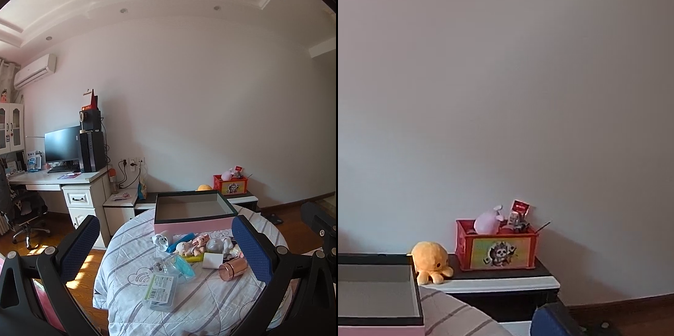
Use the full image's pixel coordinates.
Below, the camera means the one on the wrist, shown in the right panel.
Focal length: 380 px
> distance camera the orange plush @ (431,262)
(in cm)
135.3 cm
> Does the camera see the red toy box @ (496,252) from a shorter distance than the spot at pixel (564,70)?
Yes
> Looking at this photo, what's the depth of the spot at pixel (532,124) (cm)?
171.7 cm
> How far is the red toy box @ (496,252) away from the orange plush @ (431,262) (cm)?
28.5 cm
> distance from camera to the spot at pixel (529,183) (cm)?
174.3 cm
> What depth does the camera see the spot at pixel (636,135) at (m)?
1.899 m
